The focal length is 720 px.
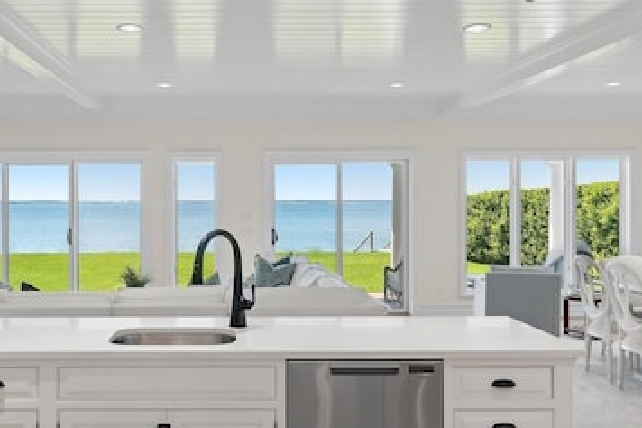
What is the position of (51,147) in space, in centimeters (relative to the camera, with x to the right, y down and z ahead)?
(-313, -77, 810)

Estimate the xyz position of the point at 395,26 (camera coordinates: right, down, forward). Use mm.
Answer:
(486, -1243, 4871)

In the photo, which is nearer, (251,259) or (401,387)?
(401,387)

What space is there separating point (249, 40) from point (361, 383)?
3201 mm

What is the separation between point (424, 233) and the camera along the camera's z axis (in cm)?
863

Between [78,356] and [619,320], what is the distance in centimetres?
434

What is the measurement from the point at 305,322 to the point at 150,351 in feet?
2.93

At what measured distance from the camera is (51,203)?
8297 millimetres

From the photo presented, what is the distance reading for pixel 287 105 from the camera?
8.29 meters

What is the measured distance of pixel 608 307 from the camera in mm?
5872

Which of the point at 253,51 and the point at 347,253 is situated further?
the point at 347,253

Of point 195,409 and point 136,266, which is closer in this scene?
point 195,409

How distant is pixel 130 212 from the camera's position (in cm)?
827

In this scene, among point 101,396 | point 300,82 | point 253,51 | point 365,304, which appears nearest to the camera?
point 101,396

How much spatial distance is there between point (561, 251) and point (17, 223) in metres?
6.32

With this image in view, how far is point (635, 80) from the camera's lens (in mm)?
7230

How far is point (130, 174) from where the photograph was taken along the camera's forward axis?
823cm

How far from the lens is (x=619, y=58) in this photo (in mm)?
6022

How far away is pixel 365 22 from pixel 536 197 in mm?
4826

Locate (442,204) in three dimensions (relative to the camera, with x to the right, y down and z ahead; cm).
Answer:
(141, -10, 866)

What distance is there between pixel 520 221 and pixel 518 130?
1070 mm

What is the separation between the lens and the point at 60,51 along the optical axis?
17.5ft

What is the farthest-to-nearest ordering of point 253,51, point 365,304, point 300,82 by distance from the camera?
point 300,82 > point 253,51 > point 365,304
